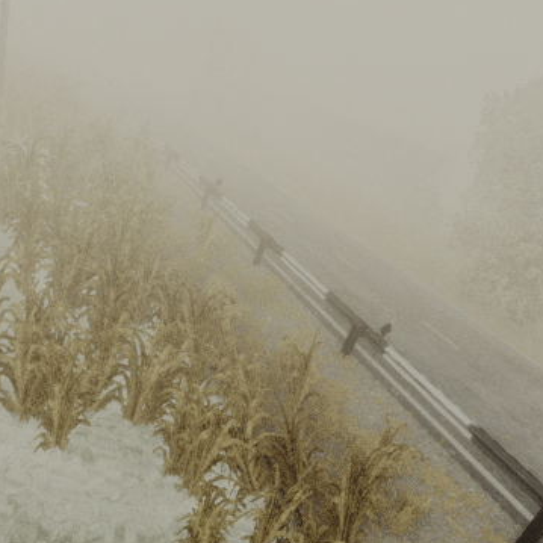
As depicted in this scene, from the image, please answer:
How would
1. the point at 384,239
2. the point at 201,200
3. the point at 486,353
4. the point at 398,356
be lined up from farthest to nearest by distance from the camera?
the point at 384,239 → the point at 201,200 → the point at 486,353 → the point at 398,356

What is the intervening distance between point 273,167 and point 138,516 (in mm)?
31233

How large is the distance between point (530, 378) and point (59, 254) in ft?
39.4

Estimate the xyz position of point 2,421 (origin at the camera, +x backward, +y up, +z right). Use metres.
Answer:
(-6.43, -2.04, -3.62)

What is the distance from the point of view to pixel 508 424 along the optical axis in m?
9.68

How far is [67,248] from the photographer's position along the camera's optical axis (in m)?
8.98

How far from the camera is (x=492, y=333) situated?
52.5 feet

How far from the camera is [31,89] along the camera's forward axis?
2361 centimetres

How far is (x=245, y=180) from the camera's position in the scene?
26223 mm

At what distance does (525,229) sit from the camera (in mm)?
20919

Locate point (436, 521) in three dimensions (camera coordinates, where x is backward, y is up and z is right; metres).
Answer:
(-6.54, -3.61, 2.39)

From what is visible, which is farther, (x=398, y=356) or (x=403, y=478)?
(x=398, y=356)

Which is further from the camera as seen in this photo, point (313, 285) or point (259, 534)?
point (313, 285)

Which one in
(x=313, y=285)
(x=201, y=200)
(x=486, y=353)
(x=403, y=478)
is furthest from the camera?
(x=201, y=200)

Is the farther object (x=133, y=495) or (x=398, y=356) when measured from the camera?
(x=398, y=356)

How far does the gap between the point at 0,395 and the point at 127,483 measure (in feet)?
7.70

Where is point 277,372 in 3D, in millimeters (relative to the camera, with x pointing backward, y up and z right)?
(-8240, -1780, 114)

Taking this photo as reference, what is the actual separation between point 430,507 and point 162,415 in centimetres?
421

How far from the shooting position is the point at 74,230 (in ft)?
36.5
